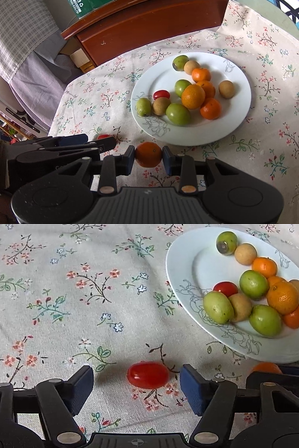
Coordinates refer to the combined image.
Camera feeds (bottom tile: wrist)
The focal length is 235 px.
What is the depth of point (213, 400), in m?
0.086
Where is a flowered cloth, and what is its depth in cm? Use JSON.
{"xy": [44, 291], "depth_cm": 21.9}
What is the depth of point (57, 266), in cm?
24.2
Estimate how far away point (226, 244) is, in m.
0.258
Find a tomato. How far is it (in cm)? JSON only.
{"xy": [148, 374], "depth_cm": 16.3}
